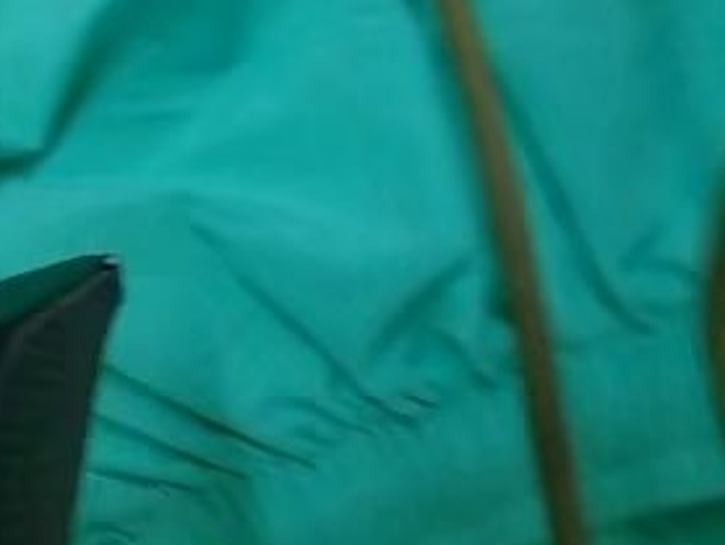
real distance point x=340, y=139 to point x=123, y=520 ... 6.1 centimeters.
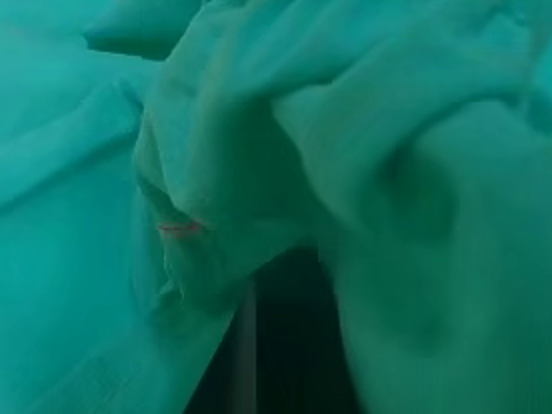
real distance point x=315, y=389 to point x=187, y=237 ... 2.8 centimeters.
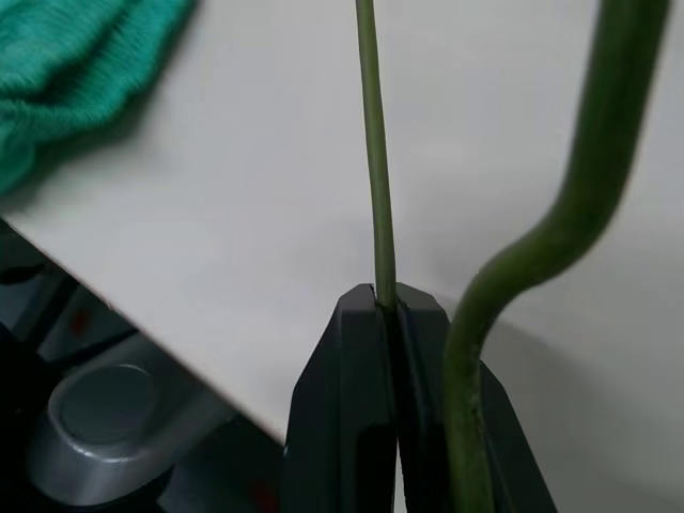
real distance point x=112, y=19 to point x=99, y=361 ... 23.5 centimeters.
